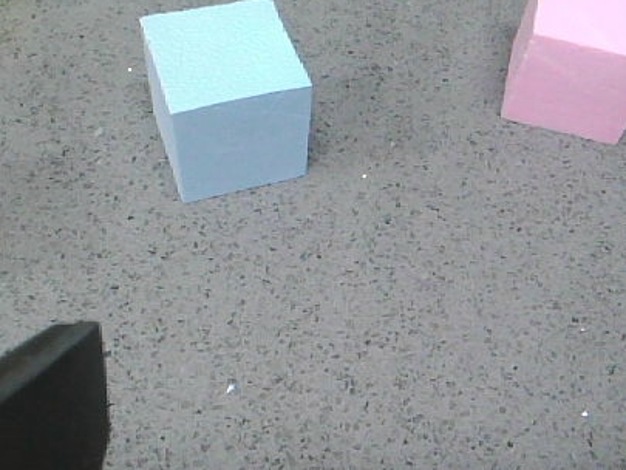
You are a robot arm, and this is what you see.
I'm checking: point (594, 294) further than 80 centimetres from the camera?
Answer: No
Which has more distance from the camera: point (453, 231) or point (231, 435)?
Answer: Point (453, 231)
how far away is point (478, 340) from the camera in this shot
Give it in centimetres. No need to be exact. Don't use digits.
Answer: Thirty-two centimetres
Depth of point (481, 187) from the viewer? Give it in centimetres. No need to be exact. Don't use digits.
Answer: Thirty-six centimetres
